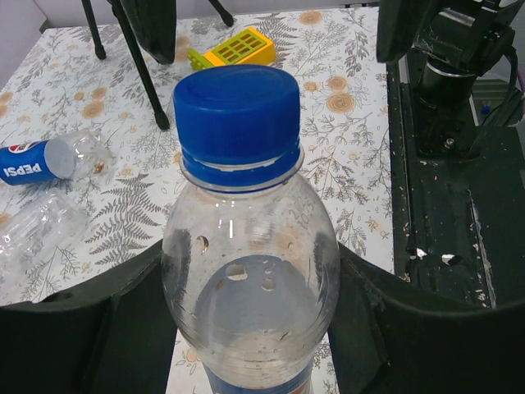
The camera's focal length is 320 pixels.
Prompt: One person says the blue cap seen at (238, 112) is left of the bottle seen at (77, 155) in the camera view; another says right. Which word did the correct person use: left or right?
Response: right

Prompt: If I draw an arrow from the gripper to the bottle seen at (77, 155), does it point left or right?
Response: left

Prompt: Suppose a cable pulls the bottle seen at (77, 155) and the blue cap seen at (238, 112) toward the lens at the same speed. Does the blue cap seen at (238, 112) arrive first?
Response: yes

